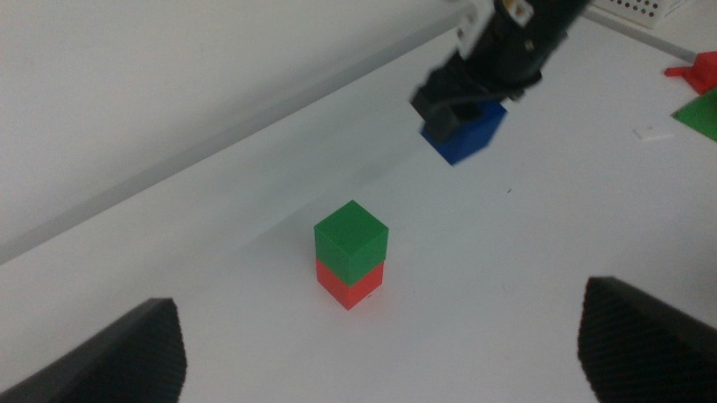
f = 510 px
What is the depth gap between the gripper fingertips and the green cube, along the approach direction only?
(a) 306 millimeters
(b) 177 millimeters
(c) 527 millimeters
(d) 910 millimeters
a
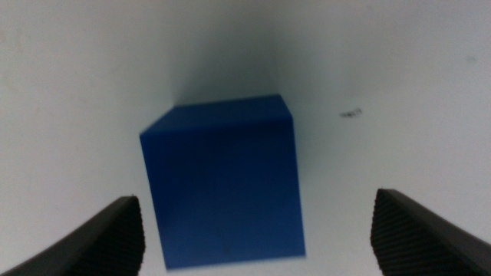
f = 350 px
What is the depth gap between the gripper fingertips and the blue cube, along the approach direction only in mm?
9 millimeters
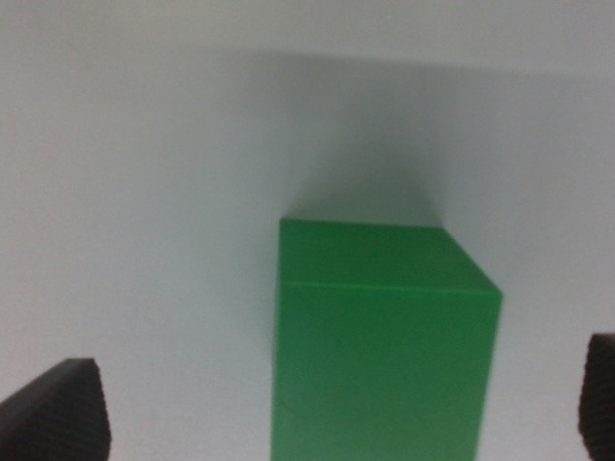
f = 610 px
What is the depth gap between the gripper fingertips and the green cube, along the approach direction only in mm?
20 millimeters
